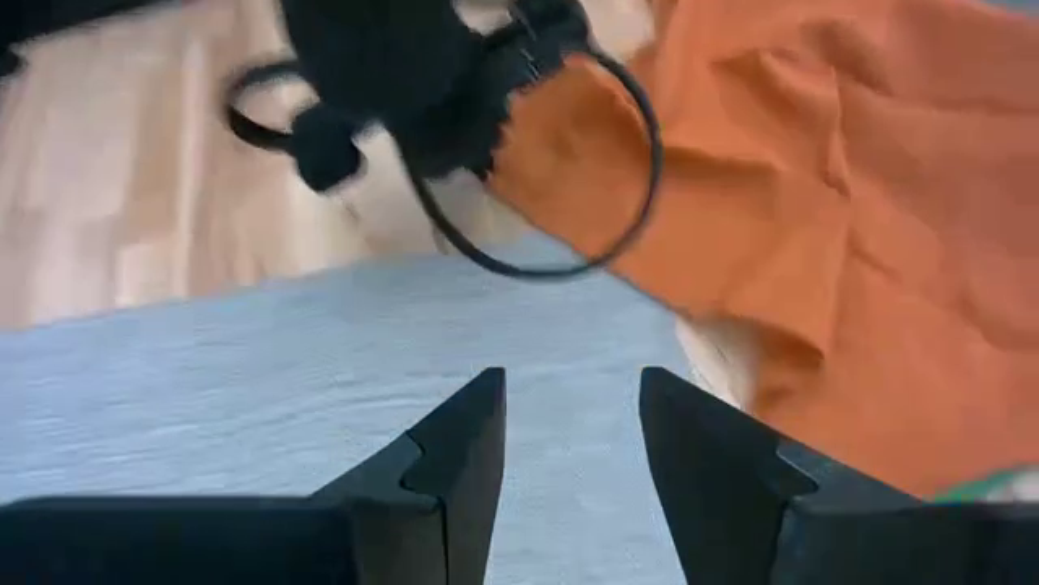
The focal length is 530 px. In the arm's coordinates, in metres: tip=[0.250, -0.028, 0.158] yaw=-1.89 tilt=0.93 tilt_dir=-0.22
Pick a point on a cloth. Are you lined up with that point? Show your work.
Cloth: at (841, 233)
Going straight down, the gripper lands at: (592, 524)
Offset right in the image ≈ 0.162 m
Offset up in the image ≈ 0.160 m
Image right, in the arm's axes = (cos(yaw), sin(yaw)) = (cos(-1.89), sin(-1.89)) = (-0.314, -0.949)
Image up, in the arm's axes = (-sin(yaw), cos(yaw)) = (0.949, -0.314)
Move = offset right × image right + offset up × image up = 0.162 × (-0.314, -0.949) + 0.160 × (0.949, -0.314) = (0.101, -0.204) m
Goal = tip + move = (0.250, -0.028) + (0.101, -0.204) = (0.351, -0.232) m
Distance to move = √(0.101² + (-0.204)²) = 0.228 m
Lined up (within 0.02 m)? 0.228 ≥ 0.02, so no
